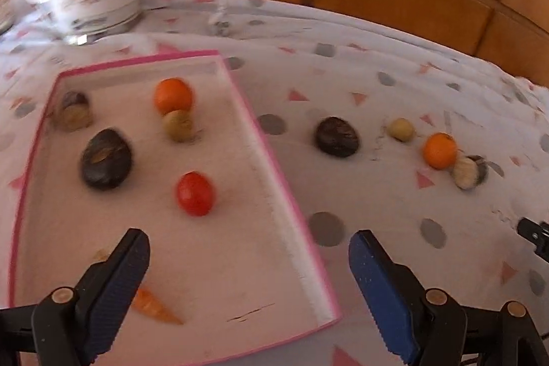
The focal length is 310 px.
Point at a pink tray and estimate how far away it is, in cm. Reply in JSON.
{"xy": [241, 273], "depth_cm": 18.7}
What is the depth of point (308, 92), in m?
0.353
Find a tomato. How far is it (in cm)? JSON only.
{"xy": [194, 190], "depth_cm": 20.2}
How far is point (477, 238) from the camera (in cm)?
22.6
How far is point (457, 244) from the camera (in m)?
0.220
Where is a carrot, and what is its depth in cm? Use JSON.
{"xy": [146, 303], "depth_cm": 15.5}
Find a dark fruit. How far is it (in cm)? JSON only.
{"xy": [107, 153], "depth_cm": 21.1}
